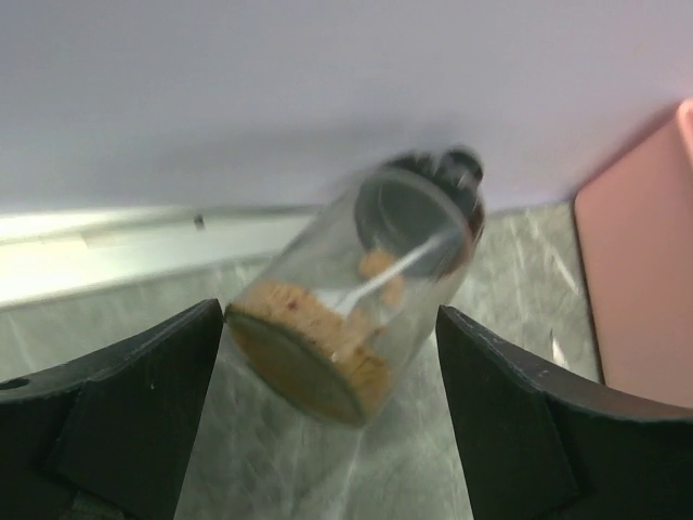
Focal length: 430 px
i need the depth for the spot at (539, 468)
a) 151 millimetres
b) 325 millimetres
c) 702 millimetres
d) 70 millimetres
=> d
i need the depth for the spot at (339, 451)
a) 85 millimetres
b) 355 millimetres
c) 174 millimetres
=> c
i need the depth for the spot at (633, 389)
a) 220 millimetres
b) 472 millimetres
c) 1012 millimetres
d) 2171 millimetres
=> a
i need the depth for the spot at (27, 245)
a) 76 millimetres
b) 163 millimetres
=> b
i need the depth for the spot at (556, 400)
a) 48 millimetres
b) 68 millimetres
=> b
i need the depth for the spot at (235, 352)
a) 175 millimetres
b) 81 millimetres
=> a
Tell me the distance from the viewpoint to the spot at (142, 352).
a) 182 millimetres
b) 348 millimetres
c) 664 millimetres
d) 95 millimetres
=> d
